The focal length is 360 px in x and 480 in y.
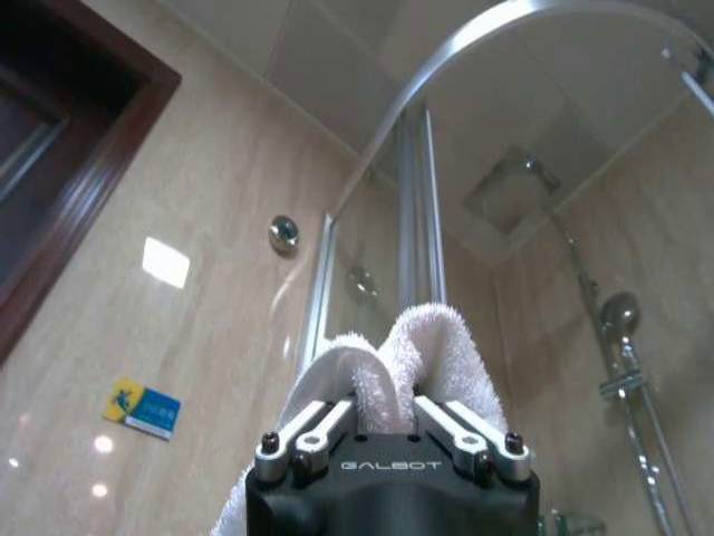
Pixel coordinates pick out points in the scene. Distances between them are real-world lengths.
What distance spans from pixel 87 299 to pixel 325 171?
30.81 inches

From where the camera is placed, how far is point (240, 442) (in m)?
0.780

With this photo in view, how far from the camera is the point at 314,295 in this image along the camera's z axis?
39.31 inches

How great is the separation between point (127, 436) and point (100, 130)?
0.683 m

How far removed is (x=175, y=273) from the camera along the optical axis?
33.55 inches

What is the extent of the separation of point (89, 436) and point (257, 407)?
12.15 inches

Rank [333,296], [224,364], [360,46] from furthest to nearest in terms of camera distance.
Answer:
[360,46] → [333,296] → [224,364]

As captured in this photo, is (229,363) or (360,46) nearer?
(229,363)

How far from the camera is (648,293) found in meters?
1.001

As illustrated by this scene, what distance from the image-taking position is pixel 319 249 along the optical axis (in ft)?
3.608

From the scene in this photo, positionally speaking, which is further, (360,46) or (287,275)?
(360,46)

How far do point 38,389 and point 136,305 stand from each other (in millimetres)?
194

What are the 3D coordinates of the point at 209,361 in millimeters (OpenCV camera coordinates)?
(-339, 147, 816)

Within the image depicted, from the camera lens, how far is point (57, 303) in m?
0.701

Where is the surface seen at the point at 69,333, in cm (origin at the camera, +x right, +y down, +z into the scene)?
(-55.7, 8.6, 69.4)

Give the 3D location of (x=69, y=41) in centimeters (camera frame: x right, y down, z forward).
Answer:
(-77.0, -46.1, 96.3)

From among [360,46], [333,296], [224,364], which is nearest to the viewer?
[224,364]

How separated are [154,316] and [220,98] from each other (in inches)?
24.14

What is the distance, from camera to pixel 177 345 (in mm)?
792

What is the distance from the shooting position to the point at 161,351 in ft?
2.527

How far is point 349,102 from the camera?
51.73 inches

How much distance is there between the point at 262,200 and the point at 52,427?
63.5cm

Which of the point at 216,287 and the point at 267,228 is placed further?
the point at 267,228
